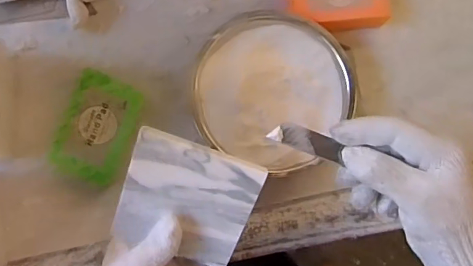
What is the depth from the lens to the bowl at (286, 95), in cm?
44.0
